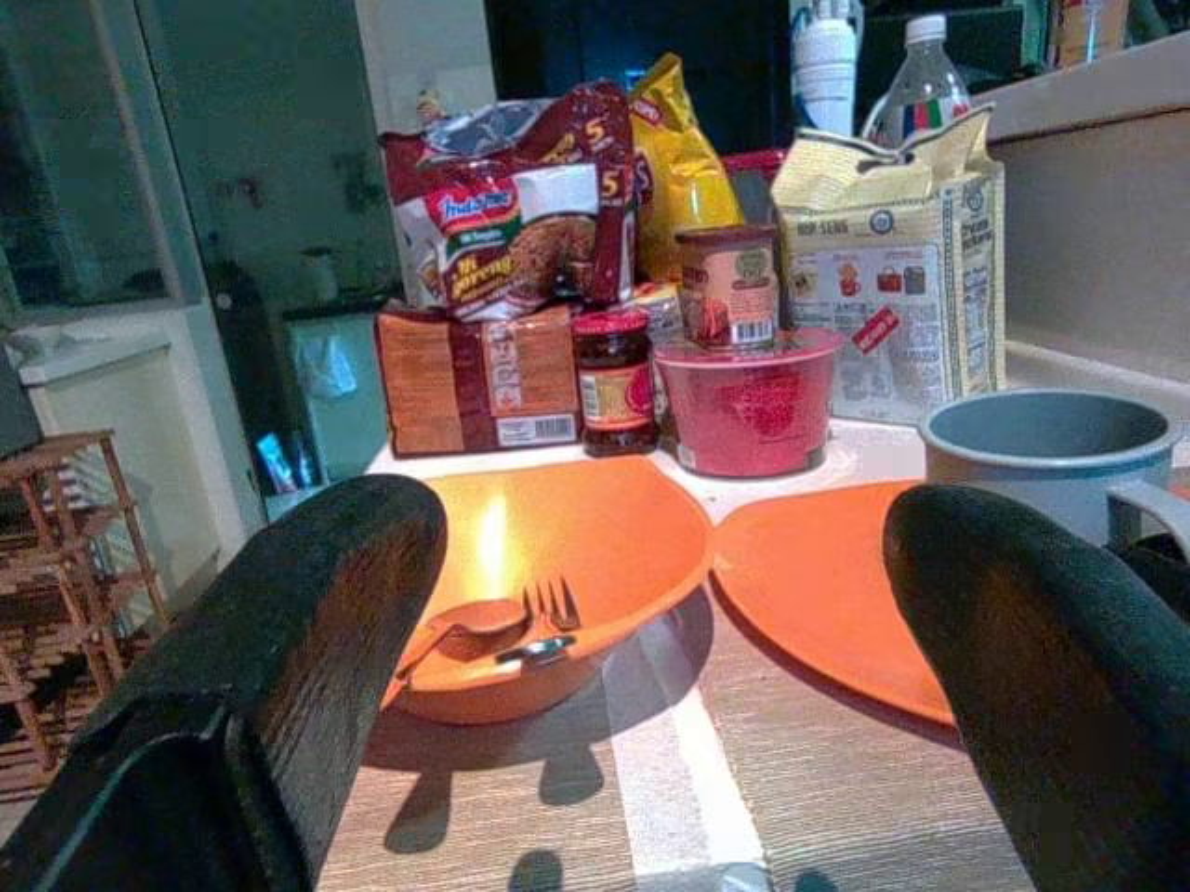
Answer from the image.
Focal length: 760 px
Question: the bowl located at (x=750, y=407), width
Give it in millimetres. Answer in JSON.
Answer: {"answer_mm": 100}

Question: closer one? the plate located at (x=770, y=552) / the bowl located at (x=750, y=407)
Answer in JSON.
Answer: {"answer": "plate"}

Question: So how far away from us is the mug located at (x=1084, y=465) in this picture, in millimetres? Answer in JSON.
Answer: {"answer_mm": 240}

